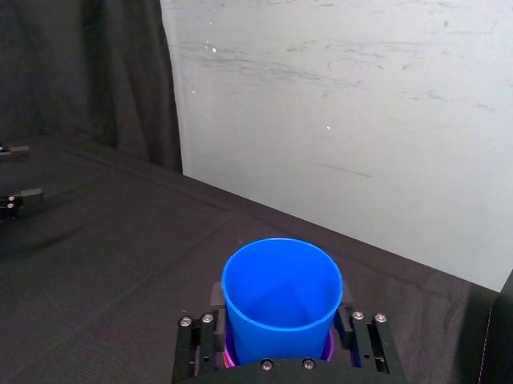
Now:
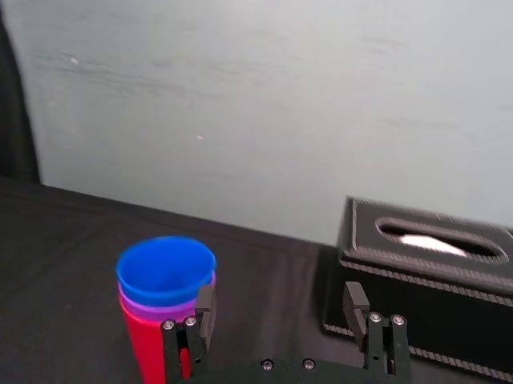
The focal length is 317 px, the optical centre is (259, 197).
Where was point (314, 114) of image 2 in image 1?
[479, 104]
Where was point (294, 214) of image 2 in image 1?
[433, 224]
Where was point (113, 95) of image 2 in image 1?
[246, 83]
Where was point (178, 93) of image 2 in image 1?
[310, 80]
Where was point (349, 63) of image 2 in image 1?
out of view
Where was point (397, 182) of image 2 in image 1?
out of view
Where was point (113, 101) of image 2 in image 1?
[246, 89]
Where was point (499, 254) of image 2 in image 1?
out of view
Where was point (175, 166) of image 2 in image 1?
[300, 156]
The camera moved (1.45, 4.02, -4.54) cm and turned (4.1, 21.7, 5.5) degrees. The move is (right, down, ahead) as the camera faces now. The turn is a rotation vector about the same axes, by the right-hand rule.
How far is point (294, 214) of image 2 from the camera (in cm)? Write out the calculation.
Match in image 1: (433, 224)
Lens distortion: small
Corrected for the turn = (433, 224) rotated by (-4.1, -21.7, -5.5) degrees = (302, 233)
Shift in y = 233 − 214 = 19 px
Pixels from centre = 233 − 197 = 36 px
Depth = (focal length × move down − pixels from centre × move ahead) ÷ shift = (317 × 4.02 − 36 × (-4.54)) ÷ 19 = (1274.34 − (-163.44)) ÷ 19 = 1437.78 ÷ 19 = 75.7 cm
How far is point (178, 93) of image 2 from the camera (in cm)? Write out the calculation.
Match in image 1: (310, 80)
Lens distortion: small
Corrected for the turn = (310, 80) rotated by (-4.1, -21.7, -5.5) degrees = (178, 105)
Shift in y = 105 − 93 = 12 px
Pixels from centre = 105 − 197 = -92 px
Depth = (focal length × move down − pixels from centre × move ahead) ÷ shift = (317 × 4.02 − (-92) × (-4.54)) ÷ 12 = (1274.34 − 417.68) ÷ 12 = 856.66 ÷ 12 = 71.4 cm
